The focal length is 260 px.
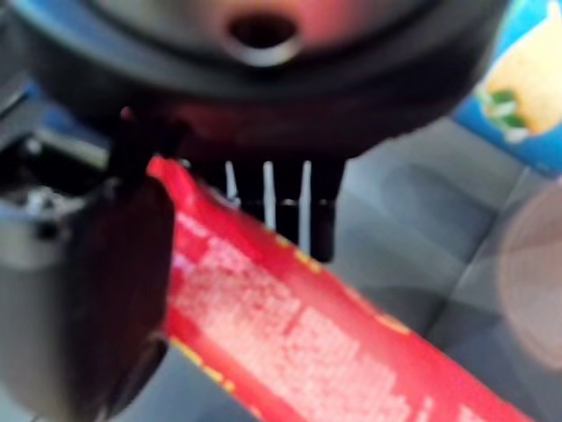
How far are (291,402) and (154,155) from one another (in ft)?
0.289

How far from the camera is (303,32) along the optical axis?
4.2cm

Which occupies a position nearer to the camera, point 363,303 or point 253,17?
point 253,17

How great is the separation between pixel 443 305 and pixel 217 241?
21.5 cm

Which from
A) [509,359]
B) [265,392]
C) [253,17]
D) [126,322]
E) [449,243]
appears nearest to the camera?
[253,17]

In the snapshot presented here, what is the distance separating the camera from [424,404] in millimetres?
83

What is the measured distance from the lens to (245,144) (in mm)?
68

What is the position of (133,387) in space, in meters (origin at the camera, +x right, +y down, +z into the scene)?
(-0.044, 0.050, 0.079)

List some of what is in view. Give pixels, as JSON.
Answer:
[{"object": "red can", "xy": [307, 325]}]

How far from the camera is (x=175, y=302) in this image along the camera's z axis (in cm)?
9.3

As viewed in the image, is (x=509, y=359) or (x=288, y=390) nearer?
(x=288, y=390)

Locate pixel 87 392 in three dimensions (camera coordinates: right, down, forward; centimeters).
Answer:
(-4.7, 4.2, 6.5)

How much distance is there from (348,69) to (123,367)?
8.8 centimetres

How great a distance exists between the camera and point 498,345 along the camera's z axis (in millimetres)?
150

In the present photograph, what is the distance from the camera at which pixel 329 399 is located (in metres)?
0.089

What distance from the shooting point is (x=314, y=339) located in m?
0.089

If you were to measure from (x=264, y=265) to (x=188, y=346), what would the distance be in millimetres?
40

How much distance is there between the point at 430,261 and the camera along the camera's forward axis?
236mm
